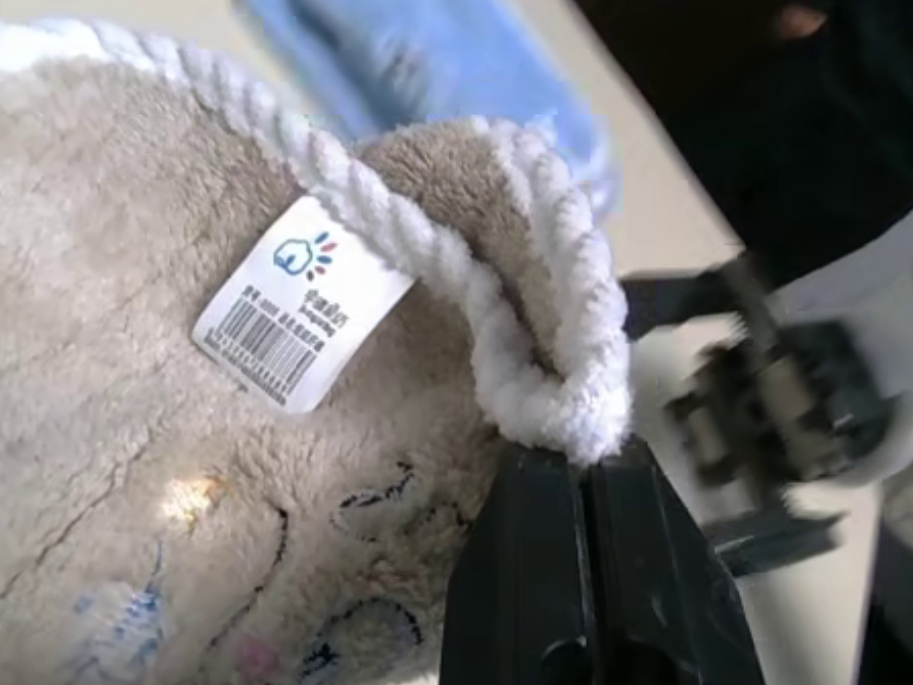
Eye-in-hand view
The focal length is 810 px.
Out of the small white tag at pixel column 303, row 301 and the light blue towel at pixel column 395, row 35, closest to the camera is the small white tag.
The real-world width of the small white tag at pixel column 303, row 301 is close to 3.3 centimetres.
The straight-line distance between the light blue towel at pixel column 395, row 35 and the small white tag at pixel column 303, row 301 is 21.9 centimetres.
